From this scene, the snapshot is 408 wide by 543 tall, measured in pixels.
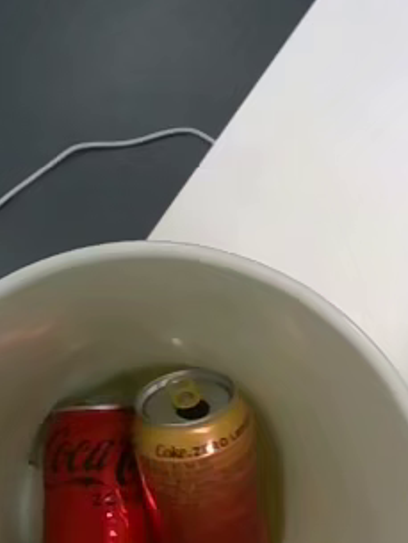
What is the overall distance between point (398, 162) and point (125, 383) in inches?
10.92

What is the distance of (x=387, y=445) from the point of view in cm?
26.7

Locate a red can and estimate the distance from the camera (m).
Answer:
[97, 534], 0.377 m

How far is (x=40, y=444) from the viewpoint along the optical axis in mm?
425

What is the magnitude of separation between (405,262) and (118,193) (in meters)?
0.897

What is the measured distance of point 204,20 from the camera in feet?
4.898

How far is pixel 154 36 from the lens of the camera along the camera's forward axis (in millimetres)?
1468

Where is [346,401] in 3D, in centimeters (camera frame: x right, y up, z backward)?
(5.8, -5.3, -28.9)

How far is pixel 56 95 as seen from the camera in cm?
140.5

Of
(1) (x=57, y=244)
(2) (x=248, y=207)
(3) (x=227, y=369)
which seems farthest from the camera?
(1) (x=57, y=244)

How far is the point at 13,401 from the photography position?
1.151 ft

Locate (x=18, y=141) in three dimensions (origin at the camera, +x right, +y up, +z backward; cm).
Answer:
(-36.4, 25.6, -136.4)

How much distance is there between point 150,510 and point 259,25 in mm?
1306

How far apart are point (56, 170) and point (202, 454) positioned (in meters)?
1.077

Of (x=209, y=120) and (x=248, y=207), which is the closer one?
(x=248, y=207)

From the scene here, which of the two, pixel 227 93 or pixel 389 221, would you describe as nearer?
pixel 389 221

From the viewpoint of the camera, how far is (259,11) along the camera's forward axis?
4.964ft

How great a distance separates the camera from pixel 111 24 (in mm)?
1467
